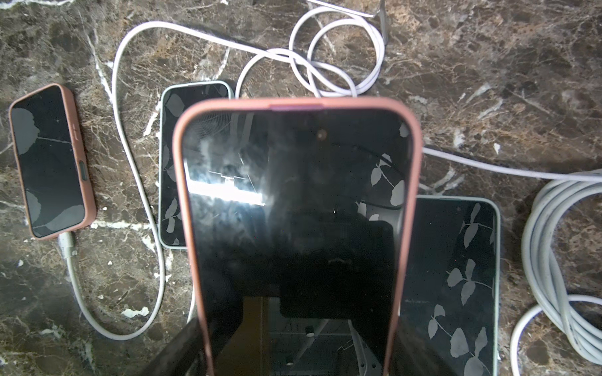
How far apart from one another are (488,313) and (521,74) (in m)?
0.181

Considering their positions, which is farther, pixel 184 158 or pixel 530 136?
pixel 530 136

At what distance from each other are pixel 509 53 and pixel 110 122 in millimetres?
391

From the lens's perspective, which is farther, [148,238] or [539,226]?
[148,238]

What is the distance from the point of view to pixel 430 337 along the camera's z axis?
175mm

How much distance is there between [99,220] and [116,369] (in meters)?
0.146

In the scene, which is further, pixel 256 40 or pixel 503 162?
pixel 256 40

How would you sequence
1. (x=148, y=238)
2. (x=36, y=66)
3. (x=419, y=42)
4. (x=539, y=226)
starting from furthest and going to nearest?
1. (x=36, y=66)
2. (x=148, y=238)
3. (x=419, y=42)
4. (x=539, y=226)

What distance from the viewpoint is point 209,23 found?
0.778ft

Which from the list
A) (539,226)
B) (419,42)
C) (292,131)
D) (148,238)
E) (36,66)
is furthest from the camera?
(36,66)

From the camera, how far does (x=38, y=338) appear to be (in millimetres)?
235

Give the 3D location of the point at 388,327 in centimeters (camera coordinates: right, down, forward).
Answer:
(3.0, 4.5, 7.6)

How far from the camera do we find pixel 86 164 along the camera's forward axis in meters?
0.240

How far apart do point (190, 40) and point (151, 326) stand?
28.1cm

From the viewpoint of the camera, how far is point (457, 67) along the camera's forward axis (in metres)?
0.200

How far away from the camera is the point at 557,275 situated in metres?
0.163

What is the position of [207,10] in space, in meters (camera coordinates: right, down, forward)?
(-0.099, -0.174, 0.239)

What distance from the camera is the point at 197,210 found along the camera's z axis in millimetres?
69

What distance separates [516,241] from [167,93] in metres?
0.336

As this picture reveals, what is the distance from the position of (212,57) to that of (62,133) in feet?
0.615

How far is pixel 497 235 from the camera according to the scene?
175 millimetres

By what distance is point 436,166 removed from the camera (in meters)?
0.195

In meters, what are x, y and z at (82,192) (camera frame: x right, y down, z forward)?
(-0.232, 0.005, 0.229)
